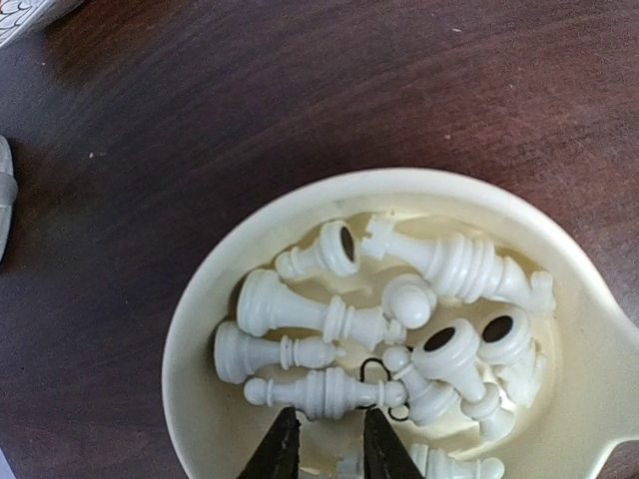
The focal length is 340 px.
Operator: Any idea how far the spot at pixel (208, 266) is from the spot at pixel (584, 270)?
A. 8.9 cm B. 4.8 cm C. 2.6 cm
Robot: A.
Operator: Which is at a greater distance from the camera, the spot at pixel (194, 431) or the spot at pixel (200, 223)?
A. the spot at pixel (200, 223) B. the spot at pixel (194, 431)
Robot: A.
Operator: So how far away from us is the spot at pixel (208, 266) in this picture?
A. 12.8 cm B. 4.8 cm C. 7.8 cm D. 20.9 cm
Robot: C.
